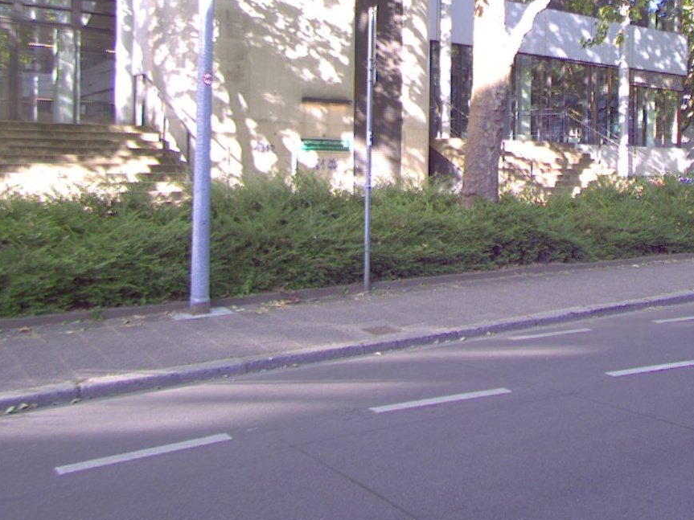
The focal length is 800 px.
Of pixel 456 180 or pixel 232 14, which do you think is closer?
pixel 456 180

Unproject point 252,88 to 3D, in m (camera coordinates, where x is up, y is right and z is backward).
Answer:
(3.51, -1.97, -17.24)

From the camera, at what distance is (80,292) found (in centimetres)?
816

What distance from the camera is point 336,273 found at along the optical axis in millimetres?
9482

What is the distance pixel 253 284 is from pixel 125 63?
9.46 meters

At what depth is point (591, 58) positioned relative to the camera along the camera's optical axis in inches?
1146

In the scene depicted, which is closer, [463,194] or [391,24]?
[463,194]

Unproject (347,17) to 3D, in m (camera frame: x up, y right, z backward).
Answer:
(5.38, 0.00, -18.19)

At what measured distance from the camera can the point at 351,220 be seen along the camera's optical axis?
33.8ft

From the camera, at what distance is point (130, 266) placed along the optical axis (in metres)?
8.54

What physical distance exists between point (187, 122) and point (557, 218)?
8660 millimetres

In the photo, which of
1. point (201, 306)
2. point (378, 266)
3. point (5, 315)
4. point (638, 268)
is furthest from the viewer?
point (638, 268)

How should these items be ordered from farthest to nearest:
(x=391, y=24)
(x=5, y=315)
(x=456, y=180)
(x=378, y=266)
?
(x=391, y=24)
(x=456, y=180)
(x=378, y=266)
(x=5, y=315)

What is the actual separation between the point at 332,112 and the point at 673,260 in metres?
8.77

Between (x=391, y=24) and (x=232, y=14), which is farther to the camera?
(x=391, y=24)

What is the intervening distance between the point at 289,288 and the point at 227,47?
926 cm

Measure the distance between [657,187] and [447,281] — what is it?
22.4 feet

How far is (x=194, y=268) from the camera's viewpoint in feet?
27.7

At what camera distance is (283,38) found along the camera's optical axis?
57.3 ft

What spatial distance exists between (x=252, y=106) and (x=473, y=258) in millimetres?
8250

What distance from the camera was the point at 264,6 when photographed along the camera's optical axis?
675 inches

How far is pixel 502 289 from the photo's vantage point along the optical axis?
958 cm

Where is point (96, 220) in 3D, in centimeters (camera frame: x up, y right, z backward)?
(44, -274, -946)
